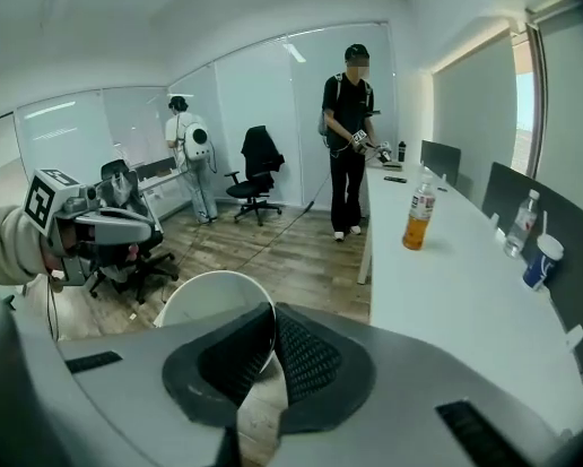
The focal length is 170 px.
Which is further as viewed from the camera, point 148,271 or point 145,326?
point 148,271

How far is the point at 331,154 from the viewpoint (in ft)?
4.68

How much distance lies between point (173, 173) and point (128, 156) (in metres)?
0.77

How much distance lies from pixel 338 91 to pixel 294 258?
148.9cm

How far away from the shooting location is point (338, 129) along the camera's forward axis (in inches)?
48.47

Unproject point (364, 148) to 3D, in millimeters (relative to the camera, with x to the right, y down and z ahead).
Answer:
(587, -659, 1215)

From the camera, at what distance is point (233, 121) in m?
2.06

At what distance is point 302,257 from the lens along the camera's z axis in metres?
1.60

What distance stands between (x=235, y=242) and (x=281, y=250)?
55.9 centimetres

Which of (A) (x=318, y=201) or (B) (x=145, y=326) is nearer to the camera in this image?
(B) (x=145, y=326)

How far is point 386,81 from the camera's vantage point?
1306 millimetres

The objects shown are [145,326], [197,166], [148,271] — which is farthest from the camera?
[197,166]

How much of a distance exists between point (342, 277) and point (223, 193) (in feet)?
7.99

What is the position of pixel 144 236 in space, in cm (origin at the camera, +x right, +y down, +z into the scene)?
(-19.6, 0.7, 18.1)

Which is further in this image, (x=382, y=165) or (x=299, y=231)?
(x=299, y=231)

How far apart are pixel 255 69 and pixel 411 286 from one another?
261.3cm

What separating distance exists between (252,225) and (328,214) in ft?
3.33

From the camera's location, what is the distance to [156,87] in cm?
175.2

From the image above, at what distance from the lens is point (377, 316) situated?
0.33m

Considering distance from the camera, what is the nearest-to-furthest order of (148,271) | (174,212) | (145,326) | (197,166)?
(145,326) < (148,271) < (197,166) < (174,212)

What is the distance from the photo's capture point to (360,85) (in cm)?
107.7

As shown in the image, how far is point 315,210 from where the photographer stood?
2.38 m

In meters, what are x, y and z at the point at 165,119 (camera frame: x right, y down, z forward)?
(-2.139, -1.956, 2.108)
